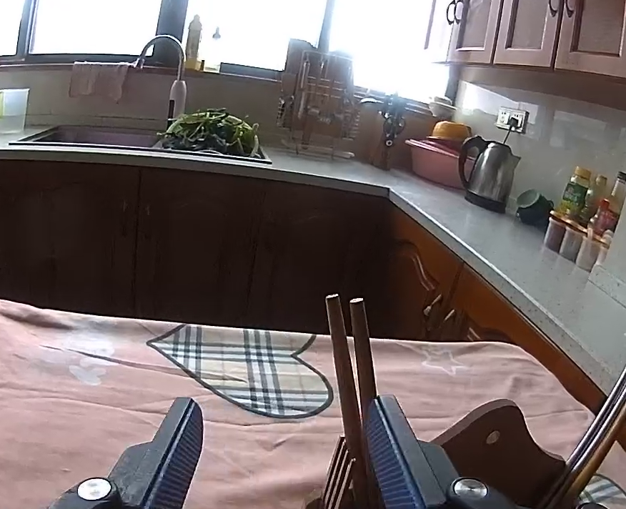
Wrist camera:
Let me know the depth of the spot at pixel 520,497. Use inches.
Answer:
6.9in.
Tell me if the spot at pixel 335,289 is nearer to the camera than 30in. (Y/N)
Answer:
N.
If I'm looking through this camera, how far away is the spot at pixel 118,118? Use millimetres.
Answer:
1550mm.
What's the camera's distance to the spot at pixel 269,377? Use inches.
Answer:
17.1in.
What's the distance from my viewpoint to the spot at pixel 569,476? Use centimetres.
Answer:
18.0cm.
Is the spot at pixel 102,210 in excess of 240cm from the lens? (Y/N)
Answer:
N.
